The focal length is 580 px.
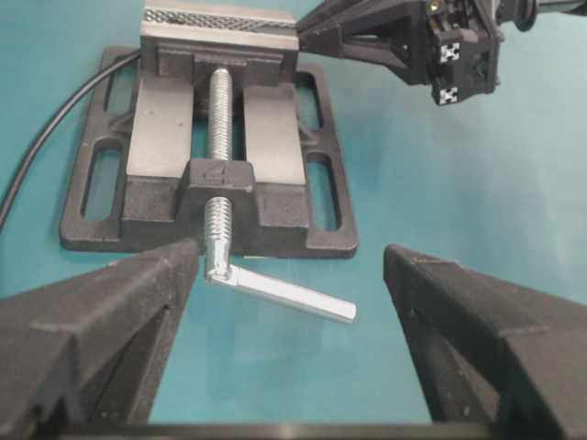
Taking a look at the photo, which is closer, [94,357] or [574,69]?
[94,357]

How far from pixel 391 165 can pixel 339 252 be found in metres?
0.101

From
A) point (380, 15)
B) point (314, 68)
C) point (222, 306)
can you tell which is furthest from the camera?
point (314, 68)

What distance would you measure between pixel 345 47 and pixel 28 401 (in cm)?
34.3

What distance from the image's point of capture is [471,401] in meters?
0.125

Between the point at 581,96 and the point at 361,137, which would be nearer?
the point at 361,137

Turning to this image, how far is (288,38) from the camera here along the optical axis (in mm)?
398

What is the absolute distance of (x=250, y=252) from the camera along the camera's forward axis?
33.4cm

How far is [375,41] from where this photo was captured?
0.385 meters

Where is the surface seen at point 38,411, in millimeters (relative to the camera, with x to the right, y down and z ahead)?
(-36, 29, 86)

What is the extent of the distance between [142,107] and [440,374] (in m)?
0.285

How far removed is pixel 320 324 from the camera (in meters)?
0.318

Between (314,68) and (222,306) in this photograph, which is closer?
(222,306)

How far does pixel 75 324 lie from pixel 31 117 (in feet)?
1.111

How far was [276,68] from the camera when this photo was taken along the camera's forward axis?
39.4 centimetres

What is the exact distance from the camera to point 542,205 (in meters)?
0.409

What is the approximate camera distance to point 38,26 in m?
0.465

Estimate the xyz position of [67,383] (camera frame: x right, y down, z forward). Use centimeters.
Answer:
(-3.3, 2.5, 8.8)

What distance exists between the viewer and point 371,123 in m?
0.442

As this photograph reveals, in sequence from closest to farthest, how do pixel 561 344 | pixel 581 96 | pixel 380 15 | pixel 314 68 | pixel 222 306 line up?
1. pixel 561 344
2. pixel 222 306
3. pixel 380 15
4. pixel 314 68
5. pixel 581 96

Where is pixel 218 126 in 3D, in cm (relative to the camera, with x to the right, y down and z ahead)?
(-3.7, -5.2, 33.7)
